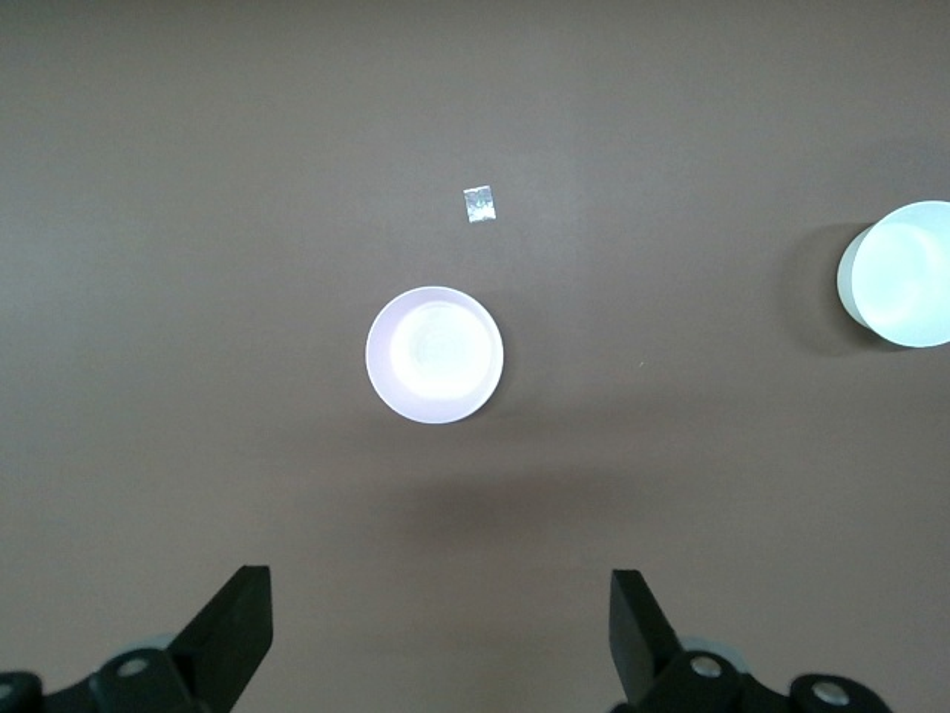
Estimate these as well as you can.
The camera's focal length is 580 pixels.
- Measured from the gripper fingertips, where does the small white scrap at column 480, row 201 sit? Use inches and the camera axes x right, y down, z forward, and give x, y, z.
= (0.4, -8.2, 14.1)
